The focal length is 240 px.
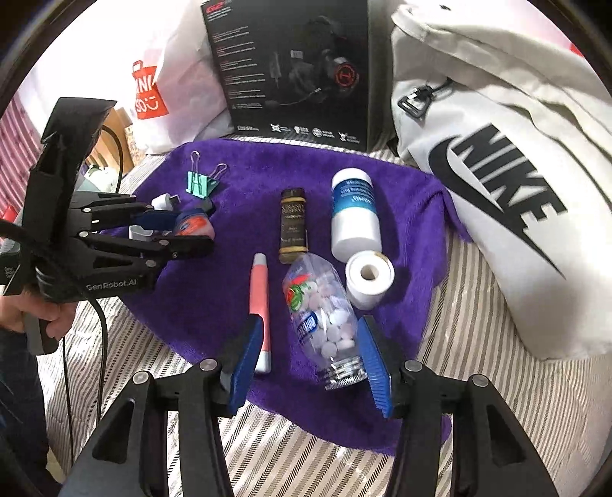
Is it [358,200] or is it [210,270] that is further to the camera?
[210,270]

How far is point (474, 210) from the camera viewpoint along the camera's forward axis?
14.3 cm

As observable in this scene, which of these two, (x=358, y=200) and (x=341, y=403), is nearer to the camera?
(x=341, y=403)

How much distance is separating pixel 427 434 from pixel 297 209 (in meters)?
0.186

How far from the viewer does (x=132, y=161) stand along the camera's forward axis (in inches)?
24.98

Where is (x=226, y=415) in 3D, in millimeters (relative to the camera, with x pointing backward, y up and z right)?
(-60, -50, -27)

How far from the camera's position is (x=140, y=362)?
0.153 metres

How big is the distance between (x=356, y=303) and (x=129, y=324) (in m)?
0.213

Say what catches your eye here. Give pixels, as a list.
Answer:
- clear plastic mint bottle (326,310)

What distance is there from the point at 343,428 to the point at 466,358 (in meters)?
0.100

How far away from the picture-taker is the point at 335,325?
0.120 m

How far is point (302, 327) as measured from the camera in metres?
0.130

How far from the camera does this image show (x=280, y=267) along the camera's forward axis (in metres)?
0.183

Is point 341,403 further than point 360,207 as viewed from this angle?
No

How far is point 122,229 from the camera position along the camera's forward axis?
0.215m

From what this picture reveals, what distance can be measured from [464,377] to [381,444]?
3.01 inches

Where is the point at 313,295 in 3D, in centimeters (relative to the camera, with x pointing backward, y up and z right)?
(-12.9, -2.0, 0.1)

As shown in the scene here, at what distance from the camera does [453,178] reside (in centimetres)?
15.4
